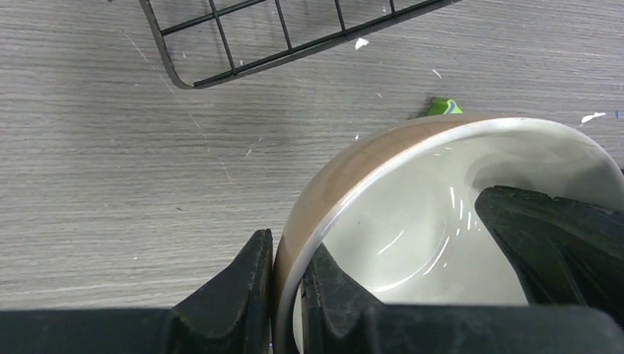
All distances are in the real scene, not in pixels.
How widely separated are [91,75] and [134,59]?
26 millimetres

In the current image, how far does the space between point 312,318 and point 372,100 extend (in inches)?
9.54

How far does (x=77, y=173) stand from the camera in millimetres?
244

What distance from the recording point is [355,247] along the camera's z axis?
167mm

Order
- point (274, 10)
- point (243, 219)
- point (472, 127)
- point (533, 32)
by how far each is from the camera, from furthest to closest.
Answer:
point (533, 32)
point (243, 219)
point (274, 10)
point (472, 127)

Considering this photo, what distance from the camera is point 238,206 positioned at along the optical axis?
11.19 inches

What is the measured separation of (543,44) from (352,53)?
16.6cm

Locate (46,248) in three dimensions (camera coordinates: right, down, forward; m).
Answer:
(-0.160, 0.043, 0.246)

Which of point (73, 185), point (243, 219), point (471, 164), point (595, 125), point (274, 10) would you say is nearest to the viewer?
point (471, 164)

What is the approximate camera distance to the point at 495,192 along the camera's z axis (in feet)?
0.496

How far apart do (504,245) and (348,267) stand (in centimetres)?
5.7

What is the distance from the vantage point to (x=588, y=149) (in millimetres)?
118

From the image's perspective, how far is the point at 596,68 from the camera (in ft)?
1.219

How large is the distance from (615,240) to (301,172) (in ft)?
0.681

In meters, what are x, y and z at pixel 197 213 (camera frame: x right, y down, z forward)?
(-0.075, 0.024, 0.275)

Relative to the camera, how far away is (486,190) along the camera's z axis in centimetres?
15.5

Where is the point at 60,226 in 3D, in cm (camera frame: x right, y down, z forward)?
(-15.1, 3.0, 24.7)

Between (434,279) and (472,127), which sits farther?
(434,279)

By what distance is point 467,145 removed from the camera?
0.148 meters

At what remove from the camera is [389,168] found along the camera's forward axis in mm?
100

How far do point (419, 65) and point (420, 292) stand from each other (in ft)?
0.612

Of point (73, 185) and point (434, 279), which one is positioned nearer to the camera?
point (434, 279)
